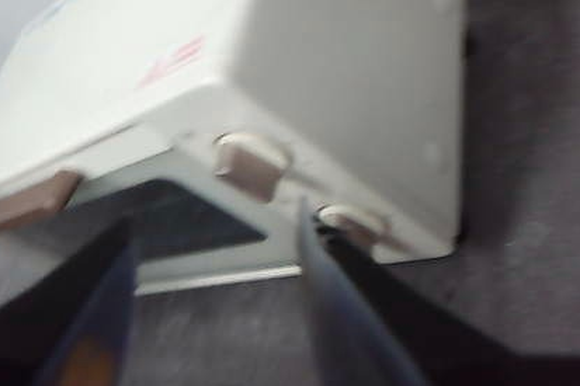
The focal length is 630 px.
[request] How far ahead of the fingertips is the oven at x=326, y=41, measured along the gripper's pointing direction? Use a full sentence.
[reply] The fingertips would draw even with the oven at x=326, y=41 after a forward move of 19.5cm.
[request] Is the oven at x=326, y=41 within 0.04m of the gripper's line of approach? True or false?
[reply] false
